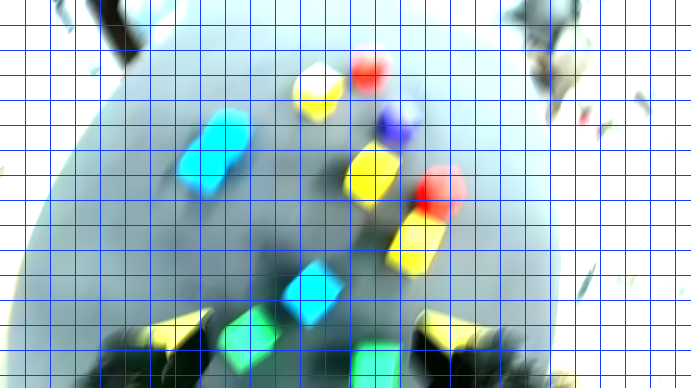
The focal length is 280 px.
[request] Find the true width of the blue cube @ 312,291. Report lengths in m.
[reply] 0.031m
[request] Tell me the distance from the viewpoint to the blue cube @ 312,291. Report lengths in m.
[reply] 0.201m
